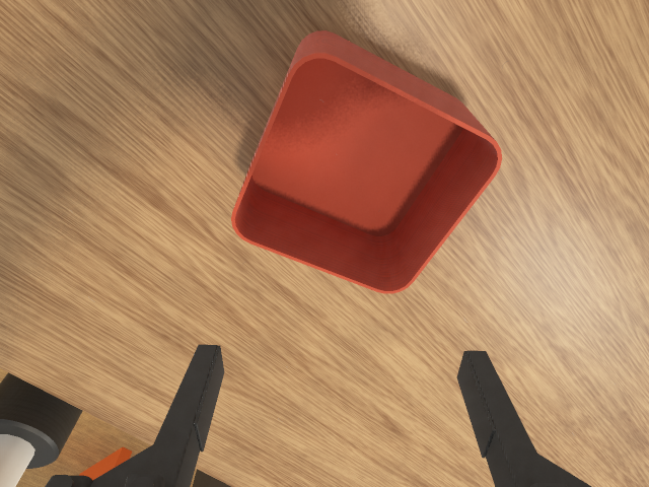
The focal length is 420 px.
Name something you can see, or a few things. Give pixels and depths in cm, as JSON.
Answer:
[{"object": "bin", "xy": [362, 167], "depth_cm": 27.4}]

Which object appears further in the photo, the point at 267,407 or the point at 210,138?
the point at 267,407

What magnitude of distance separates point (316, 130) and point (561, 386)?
33.7cm

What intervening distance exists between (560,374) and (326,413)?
8.87 inches

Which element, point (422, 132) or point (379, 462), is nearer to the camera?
point (422, 132)

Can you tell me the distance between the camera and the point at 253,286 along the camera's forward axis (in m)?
0.336

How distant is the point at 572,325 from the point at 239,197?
0.301 meters

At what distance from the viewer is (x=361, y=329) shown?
1.186ft

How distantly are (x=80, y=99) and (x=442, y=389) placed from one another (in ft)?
1.231

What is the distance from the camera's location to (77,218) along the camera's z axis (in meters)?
0.302

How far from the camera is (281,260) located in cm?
32.1

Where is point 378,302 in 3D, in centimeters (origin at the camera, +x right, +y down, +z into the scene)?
(4.4, 4.8, 34.4)

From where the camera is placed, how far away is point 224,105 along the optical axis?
0.256 m

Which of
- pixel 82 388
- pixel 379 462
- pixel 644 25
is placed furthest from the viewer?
pixel 379 462

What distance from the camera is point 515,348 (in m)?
0.373

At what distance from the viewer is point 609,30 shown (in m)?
0.231

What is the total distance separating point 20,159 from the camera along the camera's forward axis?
27.7 centimetres

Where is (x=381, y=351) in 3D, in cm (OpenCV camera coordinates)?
(5.1, 9.6, 37.7)
